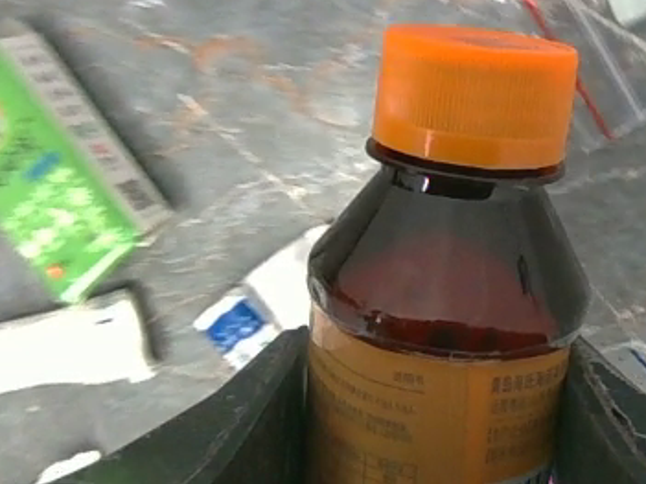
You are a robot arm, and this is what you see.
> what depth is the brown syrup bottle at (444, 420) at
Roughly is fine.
approximately 11 cm
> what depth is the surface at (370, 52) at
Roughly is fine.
approximately 18 cm
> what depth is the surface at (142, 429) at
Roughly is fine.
approximately 24 cm
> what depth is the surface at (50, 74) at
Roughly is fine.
approximately 20 cm
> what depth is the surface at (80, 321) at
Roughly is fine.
approximately 22 cm
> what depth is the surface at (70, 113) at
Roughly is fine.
approximately 20 cm
